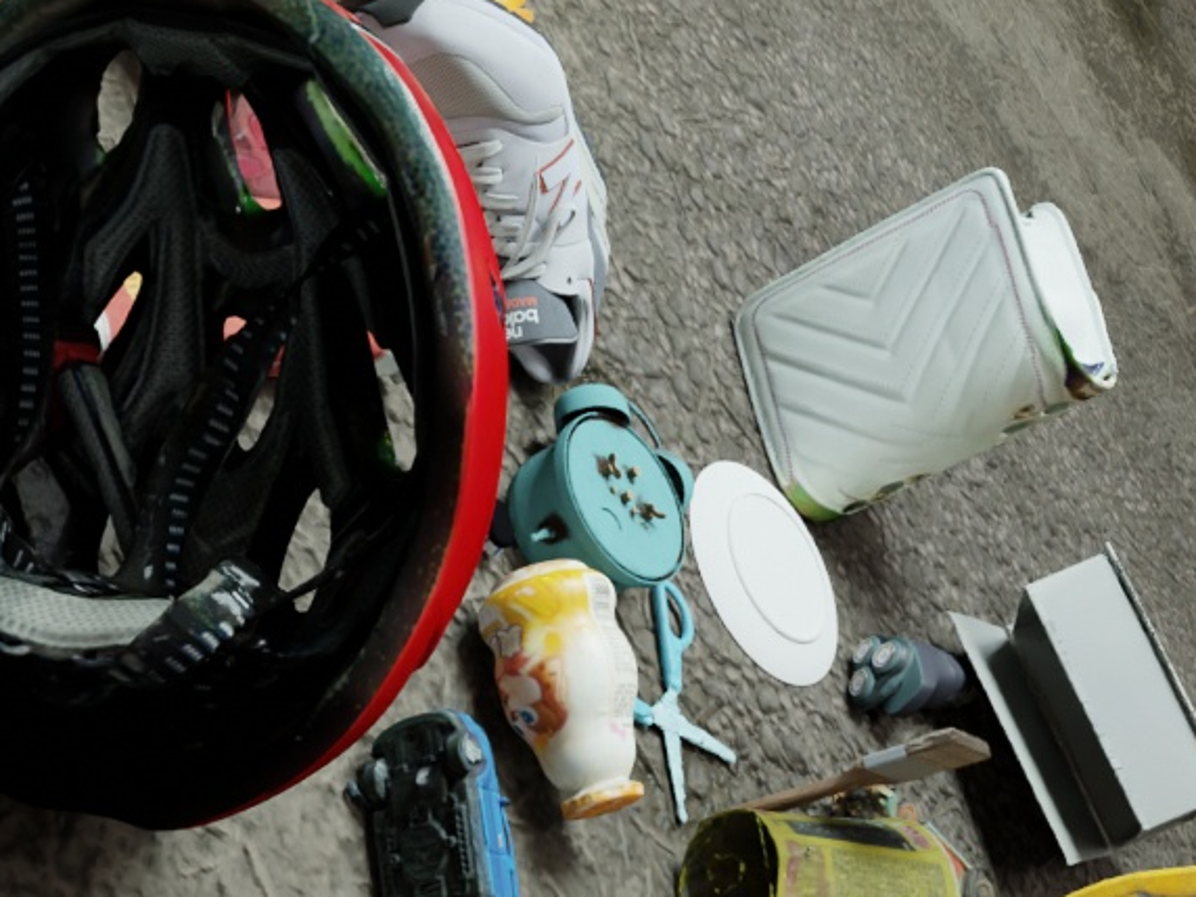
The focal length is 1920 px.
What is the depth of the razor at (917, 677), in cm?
113.4
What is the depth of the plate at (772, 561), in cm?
107.3
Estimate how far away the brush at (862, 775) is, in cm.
89.5
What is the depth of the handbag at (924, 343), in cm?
112.4
